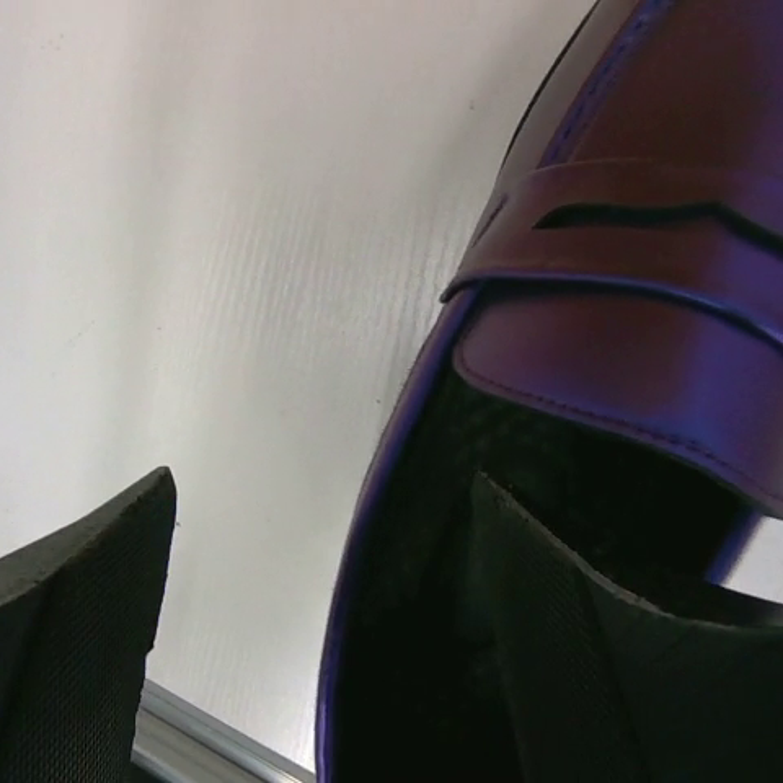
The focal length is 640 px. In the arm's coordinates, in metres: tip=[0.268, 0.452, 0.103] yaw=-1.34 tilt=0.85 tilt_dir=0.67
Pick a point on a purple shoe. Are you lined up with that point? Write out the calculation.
Purple shoe: at (628, 387)
Where the gripper would land if lowered straight down: (429, 424)
Offset right in the image ≈ 0.063 m
Offset up in the image ≈ 0.025 m
Image right, in the arm's axes = (cos(yaw), sin(yaw)) = (cos(-1.34), sin(-1.34)) = (0.229, -0.973)
Image up, in the arm's axes = (-sin(yaw), cos(yaw)) = (0.973, 0.229)
Move = offset right * image right + offset up * image up = 0.063 * (0.229, -0.973) + 0.025 * (0.973, 0.229) = (0.039, -0.056) m
New position = tip + move = (0.268, 0.452) + (0.039, -0.056) = (0.307, 0.396) m
Length of the move = sqrt(0.039^2 + (-0.056)^2) = 0.068 m
Lined up (within 0.02 m)? 0.068 >= 0.02, so no
